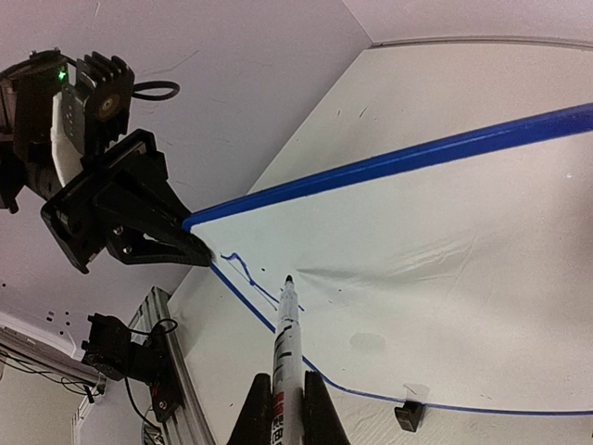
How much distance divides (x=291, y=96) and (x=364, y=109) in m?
0.176

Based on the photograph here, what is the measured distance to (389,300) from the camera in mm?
139

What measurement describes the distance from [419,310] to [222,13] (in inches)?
23.50

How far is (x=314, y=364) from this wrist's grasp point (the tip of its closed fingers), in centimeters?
16.8

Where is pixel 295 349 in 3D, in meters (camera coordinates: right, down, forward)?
(0.002, 0.045, 0.109)

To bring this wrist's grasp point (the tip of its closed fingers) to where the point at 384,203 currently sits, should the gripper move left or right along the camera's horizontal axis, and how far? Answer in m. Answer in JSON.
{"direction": "right", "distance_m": 0.029}

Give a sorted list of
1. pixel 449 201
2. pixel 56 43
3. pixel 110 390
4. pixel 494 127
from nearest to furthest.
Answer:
1. pixel 494 127
2. pixel 449 201
3. pixel 56 43
4. pixel 110 390

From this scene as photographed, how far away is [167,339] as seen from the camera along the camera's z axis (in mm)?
523

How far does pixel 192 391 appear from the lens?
430 mm

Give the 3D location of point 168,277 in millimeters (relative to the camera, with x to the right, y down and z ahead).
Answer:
(-259, 116, 644)

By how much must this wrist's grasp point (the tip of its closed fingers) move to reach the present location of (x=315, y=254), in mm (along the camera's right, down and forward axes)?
(9, -38, 45)

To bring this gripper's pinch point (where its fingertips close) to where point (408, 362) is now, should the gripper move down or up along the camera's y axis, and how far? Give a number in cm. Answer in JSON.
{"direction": "down", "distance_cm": 3.3}

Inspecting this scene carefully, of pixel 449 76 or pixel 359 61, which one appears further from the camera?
pixel 359 61

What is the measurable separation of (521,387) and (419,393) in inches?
3.15

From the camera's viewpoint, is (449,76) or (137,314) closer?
(449,76)

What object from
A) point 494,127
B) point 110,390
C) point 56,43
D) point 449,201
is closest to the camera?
point 494,127

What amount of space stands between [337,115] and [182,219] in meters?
0.452

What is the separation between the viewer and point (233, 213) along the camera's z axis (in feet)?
0.481

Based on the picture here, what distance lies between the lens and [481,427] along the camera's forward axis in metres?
0.181

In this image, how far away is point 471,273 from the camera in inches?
4.15

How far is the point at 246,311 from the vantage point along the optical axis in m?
0.445

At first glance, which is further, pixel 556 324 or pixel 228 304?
pixel 228 304

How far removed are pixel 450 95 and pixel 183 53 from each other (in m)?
0.452

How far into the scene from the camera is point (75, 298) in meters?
0.562

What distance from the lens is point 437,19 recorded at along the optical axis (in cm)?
46.1

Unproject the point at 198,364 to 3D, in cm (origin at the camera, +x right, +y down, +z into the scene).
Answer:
(-14.2, 22.1, 45.3)

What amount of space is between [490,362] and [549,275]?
0.076 m
